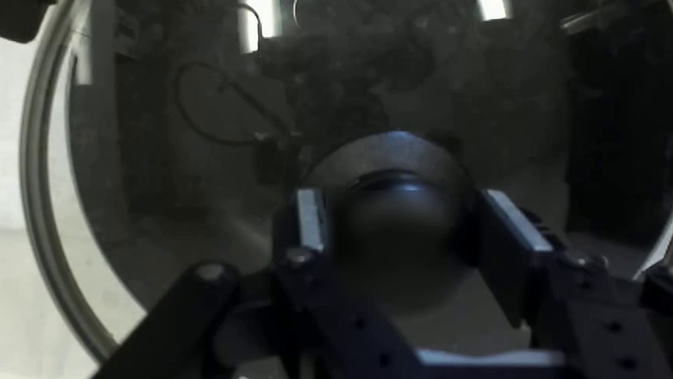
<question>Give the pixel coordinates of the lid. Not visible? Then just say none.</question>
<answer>(384, 85)</answer>
